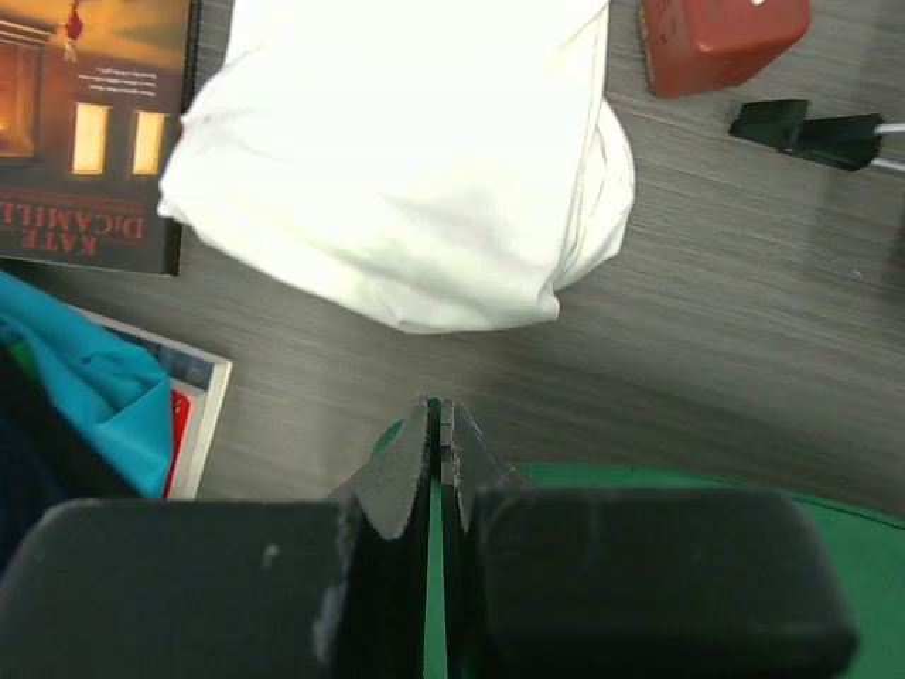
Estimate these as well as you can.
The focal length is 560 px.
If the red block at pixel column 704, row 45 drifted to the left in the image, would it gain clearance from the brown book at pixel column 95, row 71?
No

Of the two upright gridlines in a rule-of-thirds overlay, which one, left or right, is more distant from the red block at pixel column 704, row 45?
Left

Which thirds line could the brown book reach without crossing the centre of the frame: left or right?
Left

